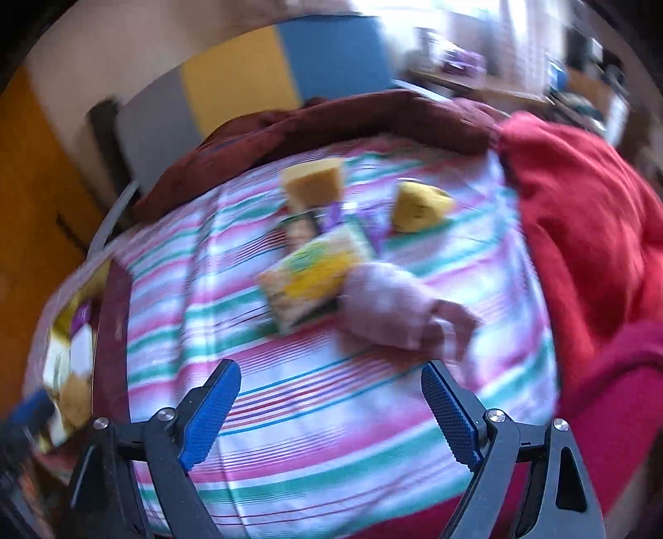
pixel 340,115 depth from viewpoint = 35.7 centimetres
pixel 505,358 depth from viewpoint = 15.9 centimetres
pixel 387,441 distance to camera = 14.9 centimetres
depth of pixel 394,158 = 35.2 centimetres
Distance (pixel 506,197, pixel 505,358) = 21.2 centimetres
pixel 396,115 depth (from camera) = 34.4 centimetres
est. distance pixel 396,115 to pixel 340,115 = 9.4 centimetres
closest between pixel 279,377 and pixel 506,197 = Pixel 279,377
